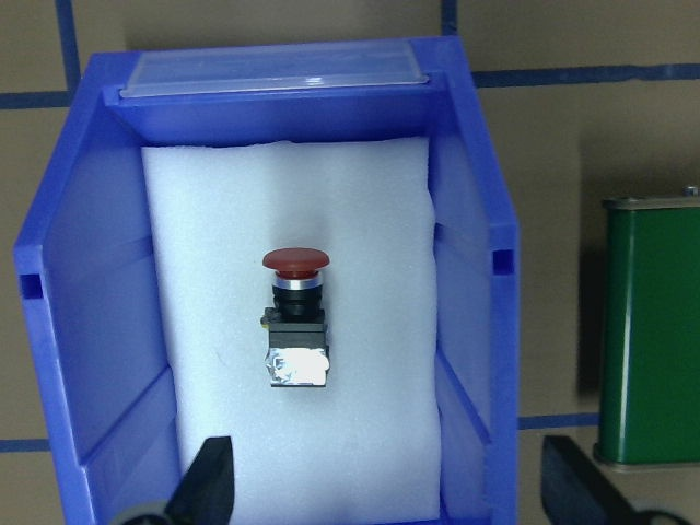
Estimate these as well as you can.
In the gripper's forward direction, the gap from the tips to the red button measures 120 millimetres.
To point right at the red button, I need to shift 44 millimetres to the left and 45 millimetres up.
